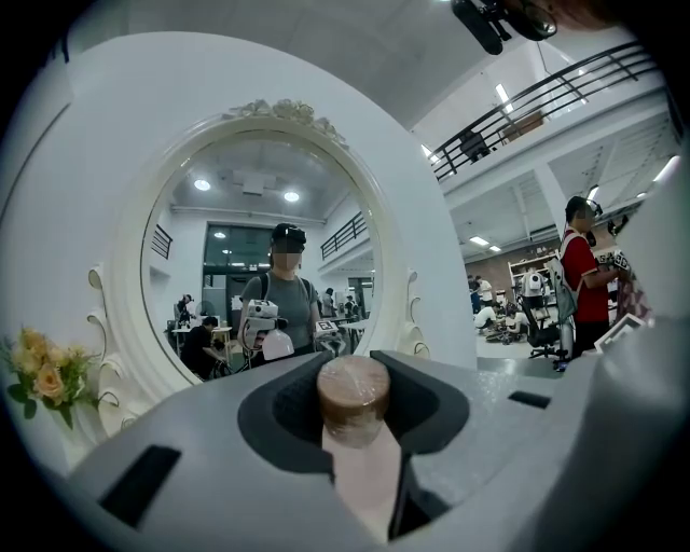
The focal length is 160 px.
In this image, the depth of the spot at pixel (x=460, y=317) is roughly 22 inches.
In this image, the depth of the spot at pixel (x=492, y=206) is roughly 88 inches.
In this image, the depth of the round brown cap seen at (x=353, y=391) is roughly 3 inches.
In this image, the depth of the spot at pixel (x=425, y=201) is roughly 23 inches.
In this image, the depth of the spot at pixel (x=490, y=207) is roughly 90 inches.
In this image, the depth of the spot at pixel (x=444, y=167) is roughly 97 inches.
